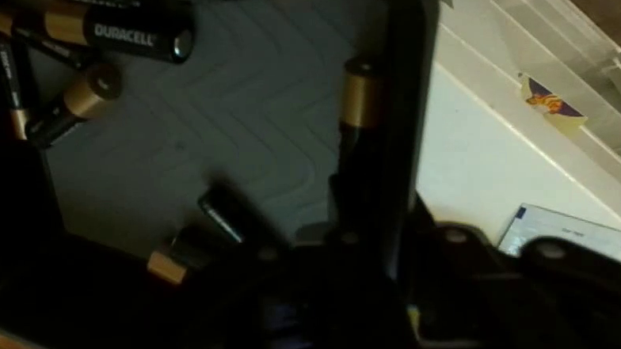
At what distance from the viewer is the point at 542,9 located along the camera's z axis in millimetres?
1229

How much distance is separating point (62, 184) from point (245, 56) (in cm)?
11.8

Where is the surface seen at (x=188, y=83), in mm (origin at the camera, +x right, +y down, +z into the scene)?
(-39, -30, 185)

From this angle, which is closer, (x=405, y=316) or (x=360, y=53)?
(x=405, y=316)

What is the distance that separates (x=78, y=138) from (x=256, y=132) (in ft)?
0.264

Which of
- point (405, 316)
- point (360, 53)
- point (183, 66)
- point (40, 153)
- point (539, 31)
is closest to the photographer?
point (405, 316)

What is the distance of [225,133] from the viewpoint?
0.631 feet

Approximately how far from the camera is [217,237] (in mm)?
222

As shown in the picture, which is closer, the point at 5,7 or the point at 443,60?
the point at 5,7

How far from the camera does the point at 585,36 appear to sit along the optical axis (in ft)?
4.143

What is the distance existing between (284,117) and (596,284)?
9.7 cm

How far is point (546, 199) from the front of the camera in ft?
1.113

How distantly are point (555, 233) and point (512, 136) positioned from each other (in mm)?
71

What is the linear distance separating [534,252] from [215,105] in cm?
10.5

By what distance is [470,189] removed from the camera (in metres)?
0.342

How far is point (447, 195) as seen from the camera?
1.137ft

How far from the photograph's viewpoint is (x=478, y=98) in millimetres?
310

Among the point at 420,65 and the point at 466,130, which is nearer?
the point at 420,65

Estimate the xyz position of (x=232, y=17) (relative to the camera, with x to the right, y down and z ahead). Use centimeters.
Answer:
(-2.3, -4.6, 16.4)

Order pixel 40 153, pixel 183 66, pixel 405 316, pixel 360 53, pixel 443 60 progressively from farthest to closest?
pixel 443 60 → pixel 40 153 → pixel 183 66 → pixel 360 53 → pixel 405 316

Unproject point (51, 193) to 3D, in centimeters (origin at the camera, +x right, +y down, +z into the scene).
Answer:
(-11.2, 0.8, 24.5)

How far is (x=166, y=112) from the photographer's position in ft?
0.641

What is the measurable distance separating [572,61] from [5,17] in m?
1.295
